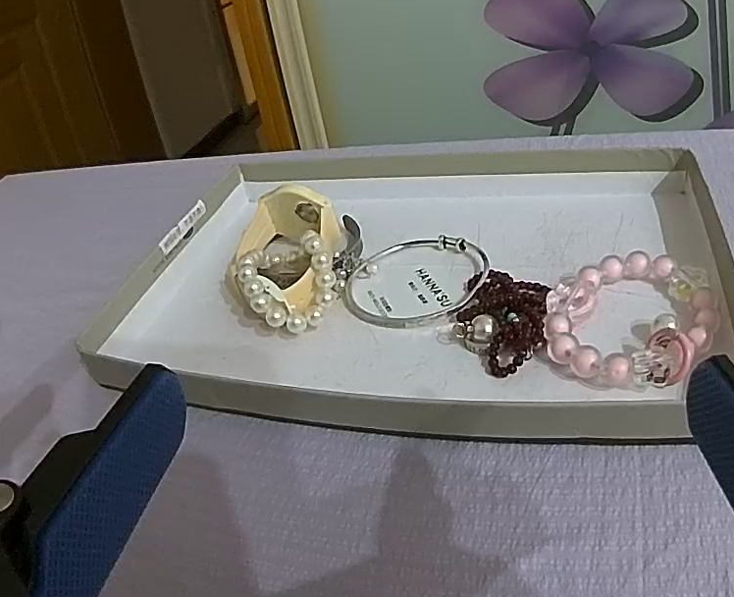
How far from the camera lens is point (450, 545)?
0.633 feet

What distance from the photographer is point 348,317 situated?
0.296m

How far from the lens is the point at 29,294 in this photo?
14.87 inches

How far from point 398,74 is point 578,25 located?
24.0 centimetres

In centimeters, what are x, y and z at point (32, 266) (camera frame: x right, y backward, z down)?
(-25.5, -41.1, -1.4)

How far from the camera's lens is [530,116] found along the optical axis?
2.405ft

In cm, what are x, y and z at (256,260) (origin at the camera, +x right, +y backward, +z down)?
(-5.6, -30.3, -1.8)

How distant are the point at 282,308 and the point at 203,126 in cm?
233.6

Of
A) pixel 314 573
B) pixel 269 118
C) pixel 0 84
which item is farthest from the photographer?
pixel 0 84

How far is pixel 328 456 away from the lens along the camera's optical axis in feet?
0.769

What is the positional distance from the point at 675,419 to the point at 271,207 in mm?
238

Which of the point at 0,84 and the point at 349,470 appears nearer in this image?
the point at 349,470

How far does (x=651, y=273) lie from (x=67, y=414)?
29.4cm

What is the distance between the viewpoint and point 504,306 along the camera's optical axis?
261 millimetres

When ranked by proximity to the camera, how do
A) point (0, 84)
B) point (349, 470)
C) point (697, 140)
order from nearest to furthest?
point (349, 470) → point (697, 140) → point (0, 84)

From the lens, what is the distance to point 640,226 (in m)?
0.301

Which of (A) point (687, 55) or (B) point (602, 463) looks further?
(A) point (687, 55)

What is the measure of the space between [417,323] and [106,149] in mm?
1699

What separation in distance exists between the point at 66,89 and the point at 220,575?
1671 mm

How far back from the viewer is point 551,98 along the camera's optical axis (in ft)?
2.329

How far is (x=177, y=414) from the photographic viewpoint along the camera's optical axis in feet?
0.344

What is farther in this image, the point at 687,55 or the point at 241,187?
the point at 687,55

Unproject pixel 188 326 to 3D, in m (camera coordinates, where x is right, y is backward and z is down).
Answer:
(-0.095, -0.315, 0.017)
